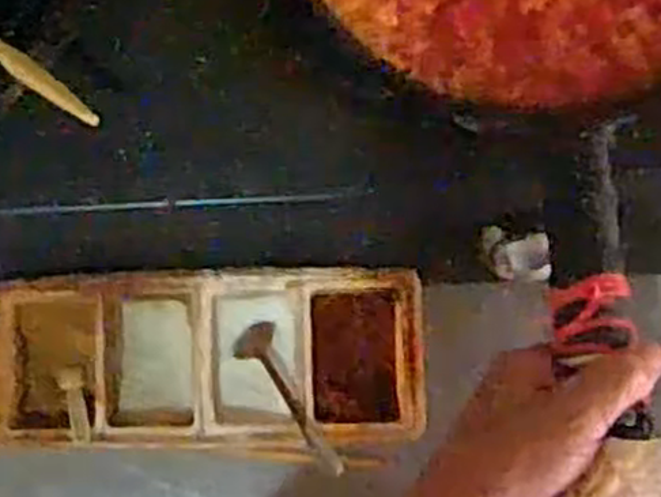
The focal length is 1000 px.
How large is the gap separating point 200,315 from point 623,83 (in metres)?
0.309

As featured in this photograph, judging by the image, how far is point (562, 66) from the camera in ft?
1.974

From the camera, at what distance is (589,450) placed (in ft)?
1.506

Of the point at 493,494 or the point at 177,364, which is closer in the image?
the point at 493,494

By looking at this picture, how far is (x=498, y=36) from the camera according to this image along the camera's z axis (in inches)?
23.59

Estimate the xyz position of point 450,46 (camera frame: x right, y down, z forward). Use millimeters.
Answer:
(67, -113, 600)

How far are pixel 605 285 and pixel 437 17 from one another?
7.56 inches

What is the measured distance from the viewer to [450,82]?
602 millimetres

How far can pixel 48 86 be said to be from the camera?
59.5cm

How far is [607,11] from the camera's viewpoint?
0.605 metres

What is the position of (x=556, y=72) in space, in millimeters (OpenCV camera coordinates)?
(126, -97, 602)

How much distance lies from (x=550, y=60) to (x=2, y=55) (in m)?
0.318

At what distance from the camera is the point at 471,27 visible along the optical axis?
0.599 metres

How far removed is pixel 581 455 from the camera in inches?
18.04

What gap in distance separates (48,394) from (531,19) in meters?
0.412

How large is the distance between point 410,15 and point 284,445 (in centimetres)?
29.2

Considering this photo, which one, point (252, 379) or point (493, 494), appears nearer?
point (493, 494)

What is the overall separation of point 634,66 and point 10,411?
461mm

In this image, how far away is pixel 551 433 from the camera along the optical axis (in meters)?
0.454

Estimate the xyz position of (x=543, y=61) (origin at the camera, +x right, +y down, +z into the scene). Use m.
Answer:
(0.118, -0.103, 0.601)
